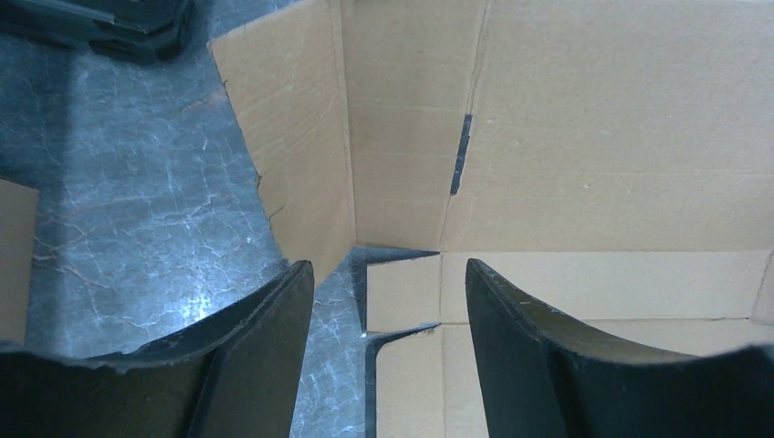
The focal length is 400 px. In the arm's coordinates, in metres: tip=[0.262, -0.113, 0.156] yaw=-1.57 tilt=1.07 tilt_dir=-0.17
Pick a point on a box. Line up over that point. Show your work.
Box: at (528, 134)
Spot straight below the gripper: (332, 278)
Error right in the picture ~ 0.086 m
Error up in the picture ~ 0.073 m
Picture right, in the arm's axes = (cos(yaw), sin(yaw)) = (cos(-1.57), sin(-1.57)) = (0.001, -1.000)
Picture up, in the arm's axes = (-sin(yaw), cos(yaw)) = (1.000, 0.001)
Move = error right * picture right + error up * picture up = 0.086 * (0.001, -1.000) + 0.073 * (1.000, 0.001) = (0.073, -0.086) m
Goal = tip + move = (0.262, -0.113) + (0.073, -0.086) = (0.335, -0.199) m
Distance to move = sqrt(0.073**2 + (-0.086)**2) = 0.113 m
Already lined up (within 0.02 m)? 0.113 >= 0.02, so no
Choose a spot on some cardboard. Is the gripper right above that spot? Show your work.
Cardboard: at (17, 195)
Spot straight below the gripper: (332, 278)
Error right in the picture ~ -0.180 m
Error up in the picture ~ 0.046 m
Picture right, in the arm's axes = (cos(yaw), sin(yaw)) = (cos(-1.57), sin(-1.57)) = (0.001, -1.000)
Picture up, in the arm's axes = (-sin(yaw), cos(yaw)) = (1.000, 0.001)
Move = error right * picture right + error up * picture up = -0.180 * (0.001, -1.000) + 0.046 * (1.000, 0.001) = (0.046, 0.180) m
Goal = tip + move = (0.262, -0.113) + (0.046, 0.180) = (0.308, 0.067) m
Distance to move = sqrt(0.046**2 + 0.180**2) = 0.186 m
Lined up (within 0.02 m)? 0.186 >= 0.02, so no
